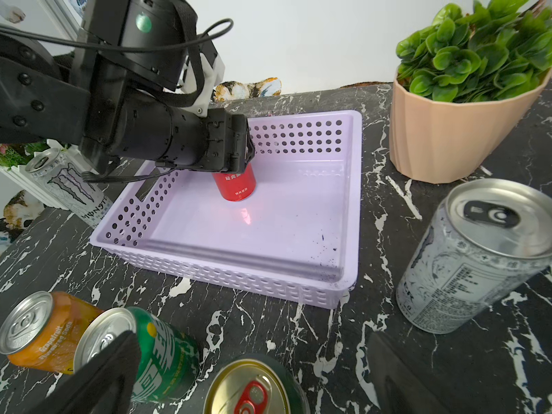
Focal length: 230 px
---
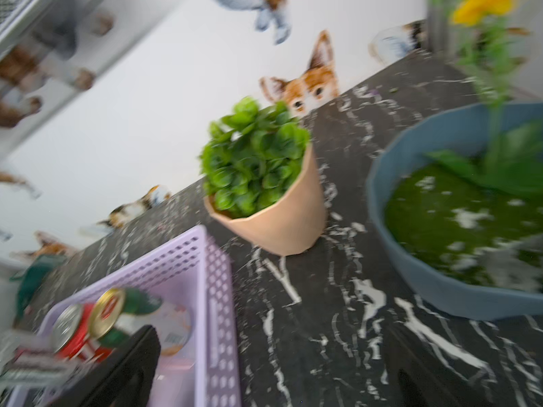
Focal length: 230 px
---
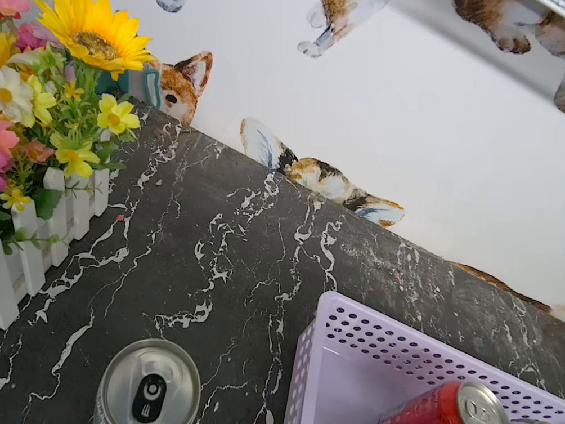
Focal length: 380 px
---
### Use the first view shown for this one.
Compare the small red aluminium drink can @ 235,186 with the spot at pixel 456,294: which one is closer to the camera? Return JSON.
{"result": "spot at pixel 456,294"}

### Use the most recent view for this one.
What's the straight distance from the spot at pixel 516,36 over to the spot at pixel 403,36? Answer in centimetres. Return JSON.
{"result_cm": 12.1}

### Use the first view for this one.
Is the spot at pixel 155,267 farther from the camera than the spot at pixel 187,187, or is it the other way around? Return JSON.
{"result": "spot at pixel 187,187"}

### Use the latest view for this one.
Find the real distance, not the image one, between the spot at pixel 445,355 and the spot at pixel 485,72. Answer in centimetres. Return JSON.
{"result_cm": 31.8}

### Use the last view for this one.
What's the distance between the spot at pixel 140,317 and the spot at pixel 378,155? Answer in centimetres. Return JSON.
{"result_cm": 39.4}

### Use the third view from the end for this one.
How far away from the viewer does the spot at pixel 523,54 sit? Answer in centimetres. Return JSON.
{"result_cm": 25.3}

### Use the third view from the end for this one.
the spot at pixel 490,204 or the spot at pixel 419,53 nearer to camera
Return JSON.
{"result": "spot at pixel 490,204"}

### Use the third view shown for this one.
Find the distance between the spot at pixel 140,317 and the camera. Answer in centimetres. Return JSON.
{"result_cm": 37.0}

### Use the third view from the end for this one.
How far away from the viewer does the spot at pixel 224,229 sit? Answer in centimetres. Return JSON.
{"result_cm": 36.9}

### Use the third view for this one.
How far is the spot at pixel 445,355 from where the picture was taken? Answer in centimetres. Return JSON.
{"result_cm": 39.9}

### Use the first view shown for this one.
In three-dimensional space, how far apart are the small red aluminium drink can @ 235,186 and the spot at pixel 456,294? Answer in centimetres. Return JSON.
{"result_cm": 28.7}

